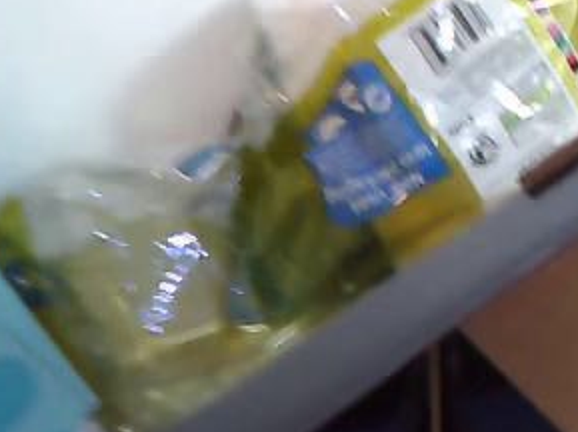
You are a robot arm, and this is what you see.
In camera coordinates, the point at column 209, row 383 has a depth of 16.9 inches.
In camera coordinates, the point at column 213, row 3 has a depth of 18.4 inches.
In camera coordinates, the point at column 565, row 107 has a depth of 14.5 inches.
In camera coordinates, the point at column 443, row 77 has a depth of 13.9 inches.
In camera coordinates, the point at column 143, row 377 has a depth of 16.5 inches.
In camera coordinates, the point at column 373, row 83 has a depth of 14.1 inches.
